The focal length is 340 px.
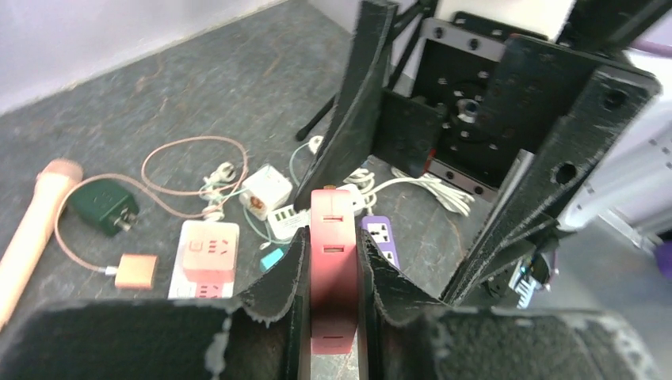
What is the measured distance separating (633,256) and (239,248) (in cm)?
81.9

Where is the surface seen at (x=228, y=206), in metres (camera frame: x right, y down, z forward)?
(-0.181, 0.023, 0.549)

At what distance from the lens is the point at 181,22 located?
0.70 meters

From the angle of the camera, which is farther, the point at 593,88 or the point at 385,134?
the point at 385,134

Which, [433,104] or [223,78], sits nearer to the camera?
[433,104]

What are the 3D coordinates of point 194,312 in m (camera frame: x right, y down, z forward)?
(-0.014, 0.012, 0.033)

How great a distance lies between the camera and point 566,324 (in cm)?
3.3

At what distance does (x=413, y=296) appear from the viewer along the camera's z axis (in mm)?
76

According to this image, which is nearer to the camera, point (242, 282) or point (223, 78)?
point (242, 282)

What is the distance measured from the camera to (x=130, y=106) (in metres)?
0.60

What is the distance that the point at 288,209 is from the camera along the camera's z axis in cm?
54.1

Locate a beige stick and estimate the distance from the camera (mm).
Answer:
[27,229], 427 mm

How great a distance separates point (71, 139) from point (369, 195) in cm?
49.0

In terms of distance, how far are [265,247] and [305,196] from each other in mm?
363

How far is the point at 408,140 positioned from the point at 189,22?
69.5 centimetres

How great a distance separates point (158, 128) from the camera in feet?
1.93

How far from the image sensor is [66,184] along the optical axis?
0.46m

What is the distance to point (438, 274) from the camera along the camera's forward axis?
0.59m

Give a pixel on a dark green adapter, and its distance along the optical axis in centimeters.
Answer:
(101,204), 44.4 centimeters
